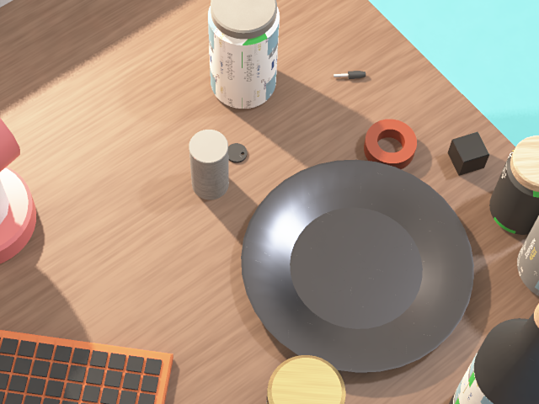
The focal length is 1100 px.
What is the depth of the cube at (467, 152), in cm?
127.8
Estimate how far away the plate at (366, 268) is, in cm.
119.5
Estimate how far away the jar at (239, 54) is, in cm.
124.8
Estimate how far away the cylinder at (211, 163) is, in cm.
118.9
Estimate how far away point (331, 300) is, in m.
1.19
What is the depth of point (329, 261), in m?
1.22
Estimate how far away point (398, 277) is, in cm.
120.9
